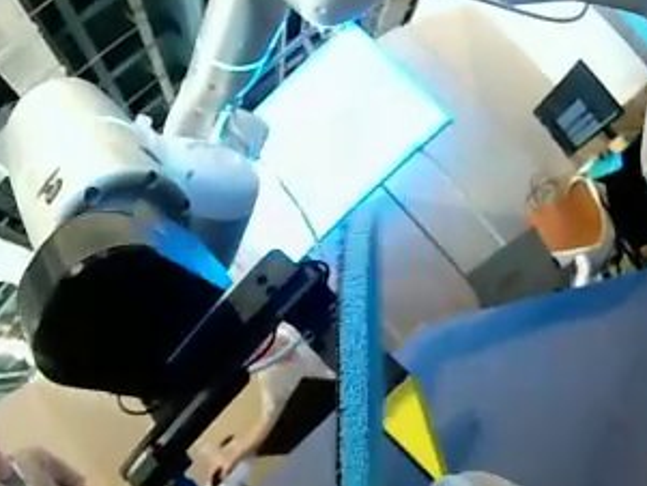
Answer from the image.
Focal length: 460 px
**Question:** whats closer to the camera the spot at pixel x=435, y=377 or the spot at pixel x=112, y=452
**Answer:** The spot at pixel x=435, y=377

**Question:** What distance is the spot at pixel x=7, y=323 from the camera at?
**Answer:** 5.35 m

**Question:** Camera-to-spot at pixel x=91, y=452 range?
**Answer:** 2.18 m

